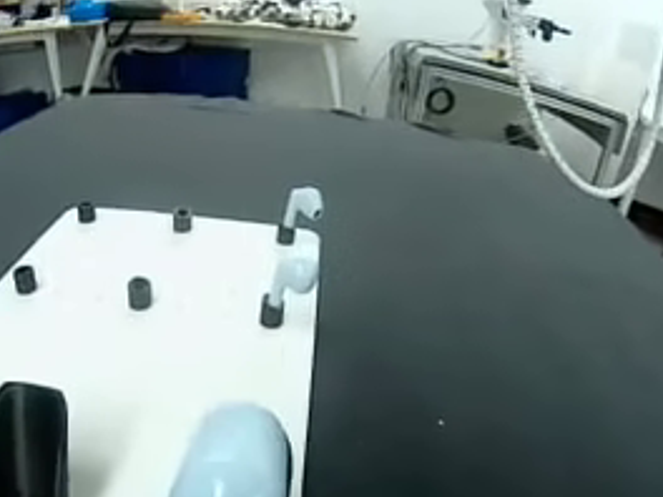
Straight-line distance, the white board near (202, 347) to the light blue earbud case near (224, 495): 0.121 m.
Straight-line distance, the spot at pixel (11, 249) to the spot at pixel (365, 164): 0.320 m.
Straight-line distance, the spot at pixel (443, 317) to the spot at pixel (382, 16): 2.834 m.
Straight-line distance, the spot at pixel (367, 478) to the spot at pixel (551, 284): 0.225 m.
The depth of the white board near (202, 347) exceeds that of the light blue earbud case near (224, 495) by 0.117 m.
